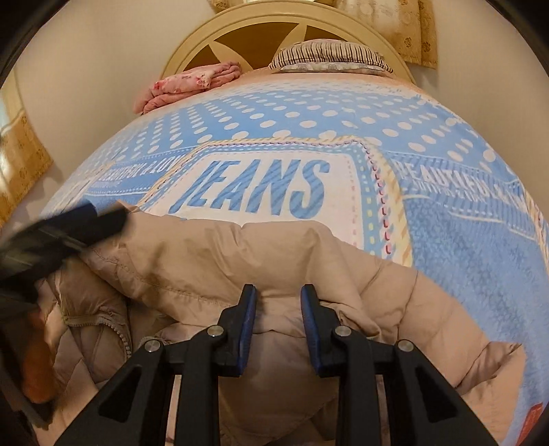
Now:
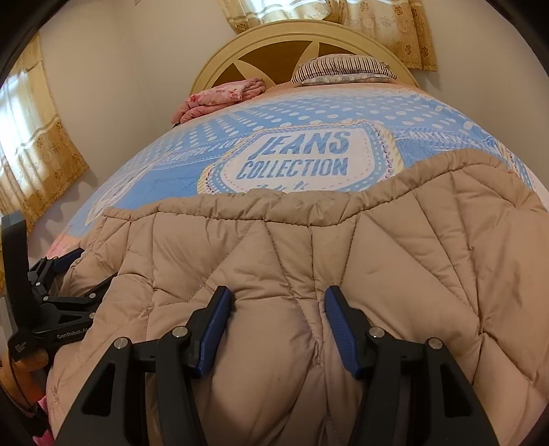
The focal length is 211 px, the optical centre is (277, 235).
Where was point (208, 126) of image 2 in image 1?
[160, 125]
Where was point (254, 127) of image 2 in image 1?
[201, 135]
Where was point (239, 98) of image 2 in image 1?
[206, 85]
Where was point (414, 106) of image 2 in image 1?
[419, 115]
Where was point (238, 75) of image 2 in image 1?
[213, 58]
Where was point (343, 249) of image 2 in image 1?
out of view
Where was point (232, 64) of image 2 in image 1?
[207, 46]
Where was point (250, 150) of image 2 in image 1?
[180, 187]
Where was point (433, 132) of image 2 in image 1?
[453, 170]
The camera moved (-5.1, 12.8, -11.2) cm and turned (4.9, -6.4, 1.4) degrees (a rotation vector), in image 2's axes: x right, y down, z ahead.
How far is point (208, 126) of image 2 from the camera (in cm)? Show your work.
Match in image 1: (160, 125)
Lens distortion: too large to triangulate
Depth by eye ≈ 71.7 cm
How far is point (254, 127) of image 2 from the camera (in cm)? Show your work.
Match in image 1: (201, 135)
Lens distortion: too large to triangulate
Depth by eye ≈ 51.1 cm
